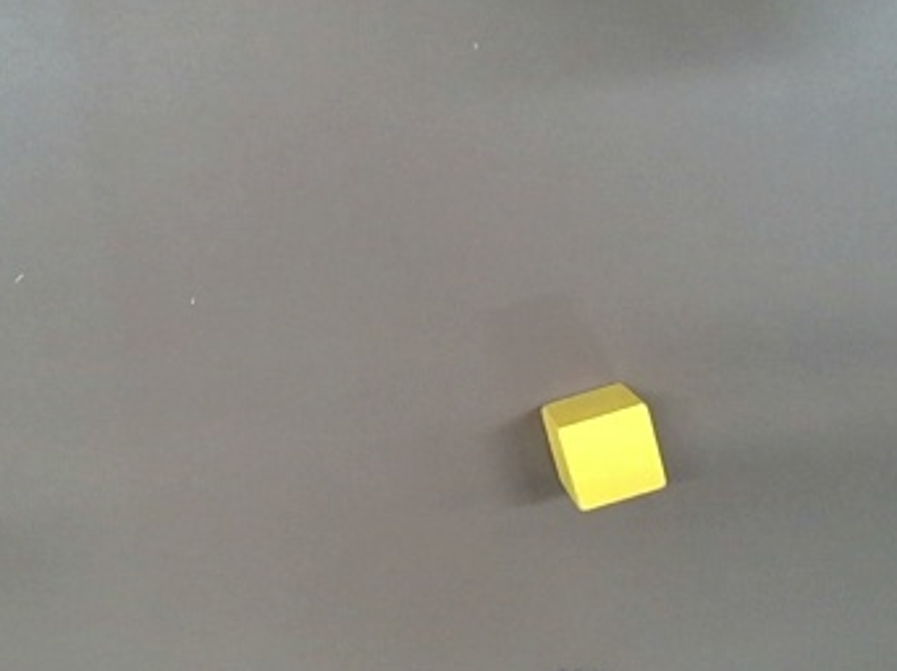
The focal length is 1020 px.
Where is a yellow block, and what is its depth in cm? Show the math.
Location: (604, 444)
Edge pixels: (588, 391), (620, 499)
Size in the image = √((620 - 588)² + (499 - 391)²) = 113 px
Real size ≈ 6.3 cm
Distance from the camera = focal length × real size / size in the image = 1020 × 6.3 / 113 = 56.9 cm
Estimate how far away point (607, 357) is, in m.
0.586
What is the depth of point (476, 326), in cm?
58.3
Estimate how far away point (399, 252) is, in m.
0.575
